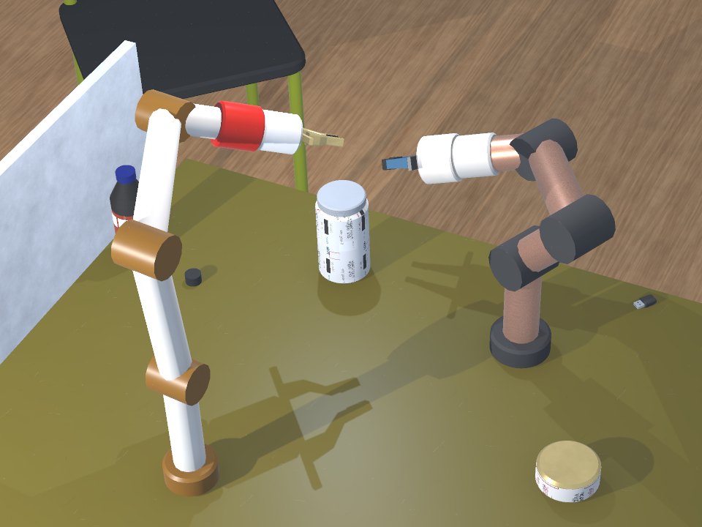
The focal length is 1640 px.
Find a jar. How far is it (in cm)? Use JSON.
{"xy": [343, 231], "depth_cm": 240.7}
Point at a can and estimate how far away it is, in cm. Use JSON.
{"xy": [568, 471], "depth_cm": 213.9}
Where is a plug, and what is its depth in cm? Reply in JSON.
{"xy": [645, 301], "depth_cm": 241.7}
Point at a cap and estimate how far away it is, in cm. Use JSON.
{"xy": [193, 277], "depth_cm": 248.2}
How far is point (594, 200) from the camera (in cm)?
211.4
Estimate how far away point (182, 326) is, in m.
2.002
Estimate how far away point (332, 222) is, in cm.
240.0
